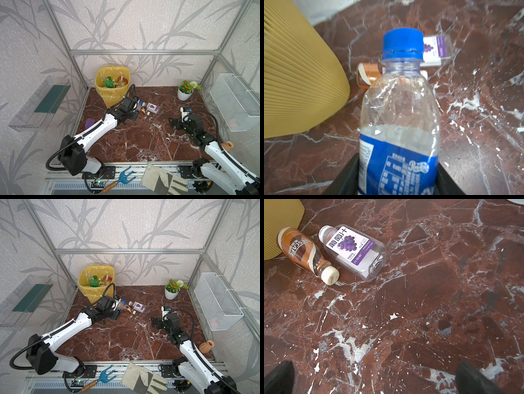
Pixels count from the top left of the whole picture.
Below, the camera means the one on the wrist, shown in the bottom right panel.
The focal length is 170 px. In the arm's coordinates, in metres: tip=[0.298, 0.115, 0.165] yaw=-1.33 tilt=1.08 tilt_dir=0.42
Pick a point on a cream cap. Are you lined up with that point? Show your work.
Cream cap: pixel (329, 275)
Spot straight below the gripper: (409, 381)
Offset right in the picture ≈ -0.118 m
Offset up in the picture ≈ 0.156 m
Picture right, in the arm's axes = (cos(yaw), sin(yaw)) = (cos(-1.33), sin(-1.33)) = (0.238, -0.971)
Picture up, in the arm's axes = (-sin(yaw), cos(yaw)) = (0.971, 0.238)
Move = offset right × picture right + offset up × picture up = -0.118 × (0.238, -0.971) + 0.156 × (0.971, 0.238) = (0.123, 0.152) m
New position = tip + move = (0.298, 0.115) + (0.123, 0.152) = (0.421, 0.267) m
Length of the move = √(0.123² + 0.152²) = 0.196 m
Lined up (within 0.02 m)? 0.196 ≥ 0.02, so no
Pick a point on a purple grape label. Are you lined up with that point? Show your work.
Purple grape label: pixel (354, 252)
Spot straight below the gripper: (409, 381)
Offset right in the picture ≈ -0.067 m
Offset up in the picture ≈ 0.186 m
Picture right, in the arm's axes = (cos(yaw), sin(yaw)) = (cos(-1.33), sin(-1.33)) = (0.238, -0.971)
Picture up, in the arm's axes = (-sin(yaw), cos(yaw)) = (0.971, 0.238)
Move = offset right × picture right + offset up × picture up = -0.067 × (0.238, -0.971) + 0.186 × (0.971, 0.238) = (0.165, 0.109) m
New position = tip + move = (0.298, 0.115) + (0.165, 0.109) = (0.463, 0.224) m
Length of the move = √(0.165² + 0.109²) = 0.198 m
Lined up (within 0.02 m)? 0.198 ≥ 0.02, so no
